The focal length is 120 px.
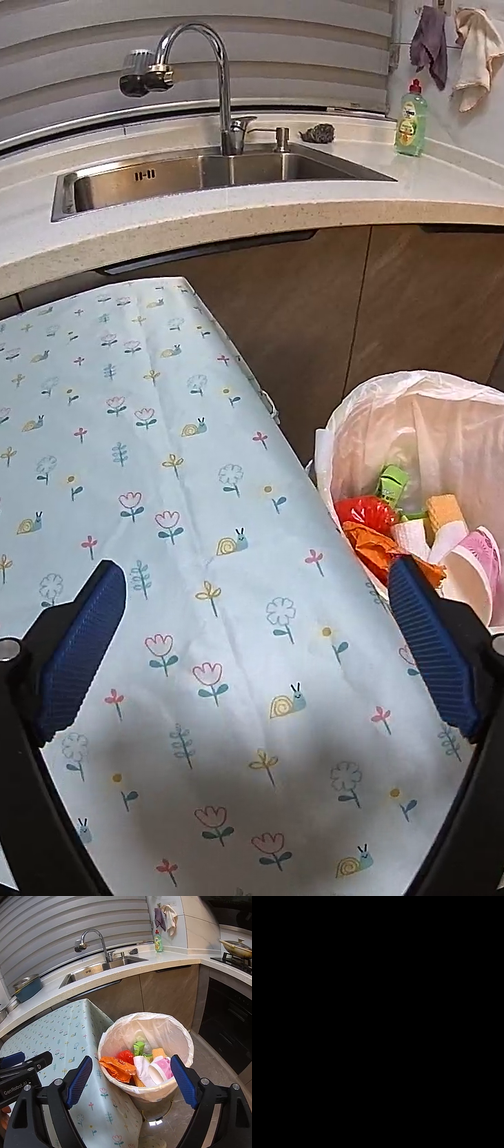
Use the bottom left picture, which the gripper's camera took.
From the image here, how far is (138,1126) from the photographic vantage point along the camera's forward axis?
20.6 centimetres

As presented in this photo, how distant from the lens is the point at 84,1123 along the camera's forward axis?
0.482ft

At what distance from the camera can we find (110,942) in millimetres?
966

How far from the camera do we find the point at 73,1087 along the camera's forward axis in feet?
0.23

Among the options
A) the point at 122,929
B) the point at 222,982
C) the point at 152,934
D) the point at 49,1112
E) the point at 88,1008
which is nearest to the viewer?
the point at 49,1112

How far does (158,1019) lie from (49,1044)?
37.1cm

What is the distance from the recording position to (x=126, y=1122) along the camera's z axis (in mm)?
165

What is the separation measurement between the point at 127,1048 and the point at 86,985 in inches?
13.96

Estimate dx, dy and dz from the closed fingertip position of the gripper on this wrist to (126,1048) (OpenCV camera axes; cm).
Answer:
(-0.6, 5.5, 29.8)

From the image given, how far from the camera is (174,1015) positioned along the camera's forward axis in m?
0.90

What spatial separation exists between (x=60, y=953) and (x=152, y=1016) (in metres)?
1.05

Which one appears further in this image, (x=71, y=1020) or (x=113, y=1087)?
(x=71, y=1020)

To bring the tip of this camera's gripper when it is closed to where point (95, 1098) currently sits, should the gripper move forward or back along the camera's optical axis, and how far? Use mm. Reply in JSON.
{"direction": "forward", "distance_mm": 58}

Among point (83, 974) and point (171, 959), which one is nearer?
point (171, 959)

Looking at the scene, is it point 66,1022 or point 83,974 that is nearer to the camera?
point 66,1022

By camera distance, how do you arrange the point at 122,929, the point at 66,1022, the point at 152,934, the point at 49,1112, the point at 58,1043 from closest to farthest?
1. the point at 49,1112
2. the point at 58,1043
3. the point at 66,1022
4. the point at 122,929
5. the point at 152,934

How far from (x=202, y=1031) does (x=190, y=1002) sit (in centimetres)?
32.7

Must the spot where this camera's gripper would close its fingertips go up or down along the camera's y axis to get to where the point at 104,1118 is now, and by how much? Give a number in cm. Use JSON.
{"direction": "down", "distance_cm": 12.2}

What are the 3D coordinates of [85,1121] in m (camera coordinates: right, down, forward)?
(-0.074, 0.174, 0.151)

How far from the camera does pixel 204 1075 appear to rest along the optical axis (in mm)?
768

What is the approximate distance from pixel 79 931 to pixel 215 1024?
56.05 inches

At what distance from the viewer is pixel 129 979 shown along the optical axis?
0.61 meters

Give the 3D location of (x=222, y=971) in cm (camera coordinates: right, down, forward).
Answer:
(60.8, -33.0, 53.0)

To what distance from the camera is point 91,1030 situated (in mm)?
355

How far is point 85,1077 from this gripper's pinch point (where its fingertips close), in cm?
5.5

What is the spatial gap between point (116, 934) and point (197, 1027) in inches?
47.01

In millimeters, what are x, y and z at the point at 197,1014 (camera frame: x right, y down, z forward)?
(643, -73, 947)
